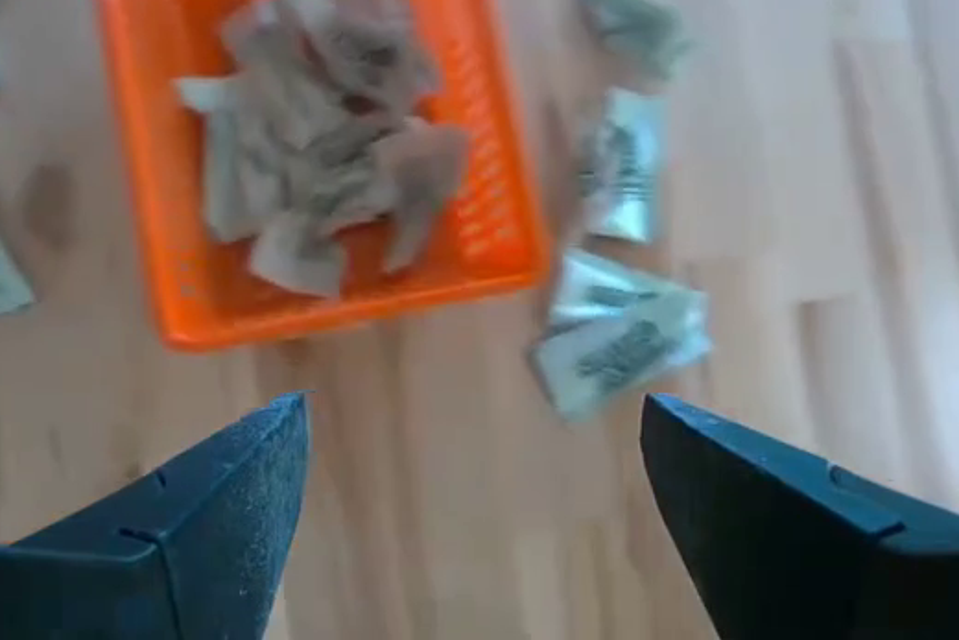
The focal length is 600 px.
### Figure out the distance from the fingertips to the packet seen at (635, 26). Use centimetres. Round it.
21

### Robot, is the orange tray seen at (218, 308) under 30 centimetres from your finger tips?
Yes.

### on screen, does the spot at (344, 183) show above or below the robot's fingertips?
Above.

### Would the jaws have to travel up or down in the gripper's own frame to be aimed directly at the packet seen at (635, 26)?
up

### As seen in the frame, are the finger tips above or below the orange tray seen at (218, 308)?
Below.

